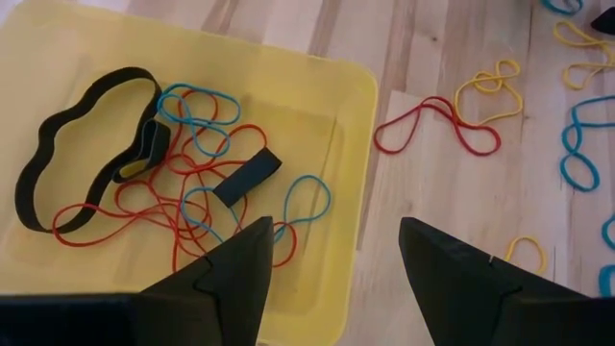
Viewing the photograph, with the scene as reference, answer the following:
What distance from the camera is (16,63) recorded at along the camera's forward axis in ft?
0.872

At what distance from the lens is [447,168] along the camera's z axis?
28.0cm

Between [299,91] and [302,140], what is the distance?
0.043 m

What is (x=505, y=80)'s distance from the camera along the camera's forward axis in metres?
0.315

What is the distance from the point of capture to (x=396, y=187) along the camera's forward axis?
269mm

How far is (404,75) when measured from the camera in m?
0.304

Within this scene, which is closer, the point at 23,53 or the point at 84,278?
the point at 84,278

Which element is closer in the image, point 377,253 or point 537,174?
point 377,253

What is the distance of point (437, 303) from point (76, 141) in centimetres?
28.7

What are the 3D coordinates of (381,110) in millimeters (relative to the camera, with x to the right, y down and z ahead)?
(67, -62, 290)

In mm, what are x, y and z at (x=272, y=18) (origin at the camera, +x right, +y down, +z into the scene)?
(-37, -157, 308)

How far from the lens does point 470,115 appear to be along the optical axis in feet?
0.979

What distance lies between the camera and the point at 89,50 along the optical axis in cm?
27.2

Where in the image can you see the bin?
[360, 114]

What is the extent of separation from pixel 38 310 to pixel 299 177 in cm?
22.8

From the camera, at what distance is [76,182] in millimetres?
242

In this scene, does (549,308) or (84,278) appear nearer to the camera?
(549,308)

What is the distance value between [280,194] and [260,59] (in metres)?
0.107
